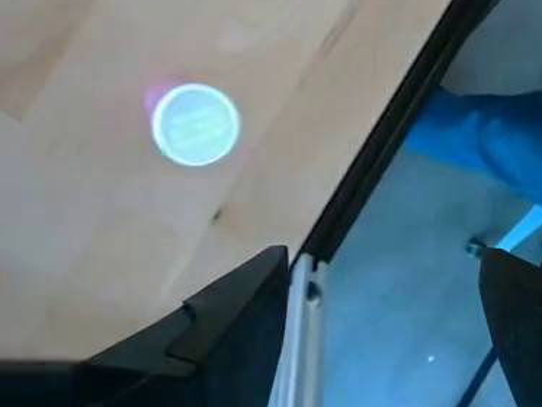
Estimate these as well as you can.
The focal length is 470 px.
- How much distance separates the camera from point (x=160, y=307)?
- 25.6 centimeters
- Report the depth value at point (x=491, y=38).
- 120.1 centimeters
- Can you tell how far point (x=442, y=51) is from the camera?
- 26.2 centimeters
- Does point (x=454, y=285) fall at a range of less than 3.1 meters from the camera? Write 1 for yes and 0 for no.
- 1
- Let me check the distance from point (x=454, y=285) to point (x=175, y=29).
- 142.0 centimeters
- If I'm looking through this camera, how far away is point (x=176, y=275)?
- 25.3 centimeters
